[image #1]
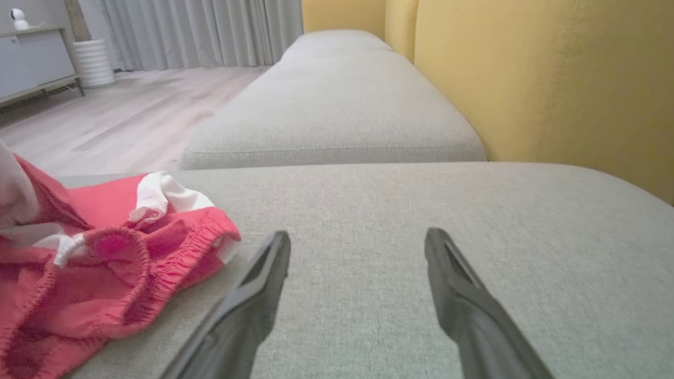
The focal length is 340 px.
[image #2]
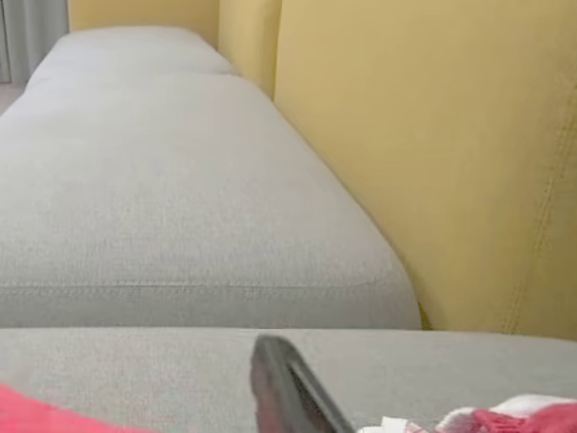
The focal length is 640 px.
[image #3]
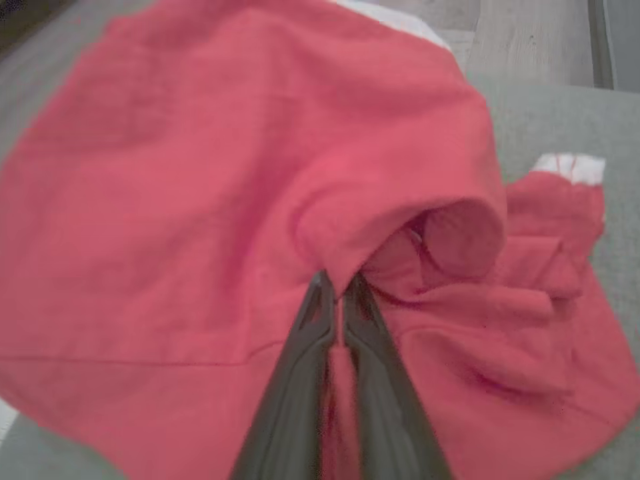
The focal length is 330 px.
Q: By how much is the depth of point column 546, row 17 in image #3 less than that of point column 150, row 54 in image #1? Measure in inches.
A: 108.0 in
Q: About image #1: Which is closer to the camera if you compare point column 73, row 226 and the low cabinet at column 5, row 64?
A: point column 73, row 226
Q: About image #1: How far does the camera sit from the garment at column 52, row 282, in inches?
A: 7.1 in
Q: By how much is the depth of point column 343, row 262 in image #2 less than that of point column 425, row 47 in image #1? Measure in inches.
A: 24.3 in
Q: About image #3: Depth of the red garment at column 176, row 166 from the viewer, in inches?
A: 6.0 in
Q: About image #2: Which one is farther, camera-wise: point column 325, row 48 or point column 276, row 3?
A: point column 276, row 3
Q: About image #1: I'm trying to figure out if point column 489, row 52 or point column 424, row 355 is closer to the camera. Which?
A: point column 424, row 355
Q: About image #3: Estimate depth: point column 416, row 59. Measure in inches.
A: 6.3 in
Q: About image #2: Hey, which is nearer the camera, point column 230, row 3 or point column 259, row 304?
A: point column 259, row 304
